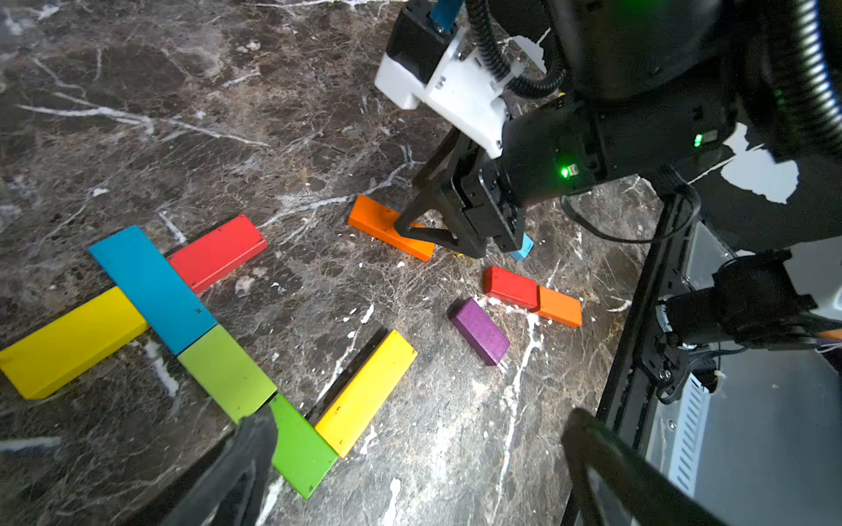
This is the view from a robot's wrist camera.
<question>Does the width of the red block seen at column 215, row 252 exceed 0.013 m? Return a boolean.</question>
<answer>True</answer>
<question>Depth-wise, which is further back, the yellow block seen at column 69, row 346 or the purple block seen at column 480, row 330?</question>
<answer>The purple block.</answer>
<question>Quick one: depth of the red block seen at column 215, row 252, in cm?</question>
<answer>22.4 cm.</answer>
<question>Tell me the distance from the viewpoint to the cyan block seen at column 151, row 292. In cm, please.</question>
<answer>20.0 cm.</answer>
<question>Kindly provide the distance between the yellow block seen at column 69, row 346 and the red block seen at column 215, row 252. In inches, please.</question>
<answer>3.6 in.</answer>
